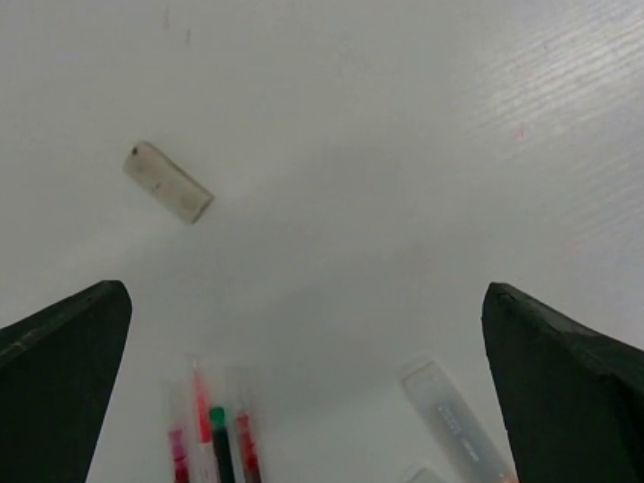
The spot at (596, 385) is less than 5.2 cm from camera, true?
no
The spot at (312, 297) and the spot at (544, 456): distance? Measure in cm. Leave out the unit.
24.0
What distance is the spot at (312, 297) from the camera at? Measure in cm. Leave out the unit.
34.3
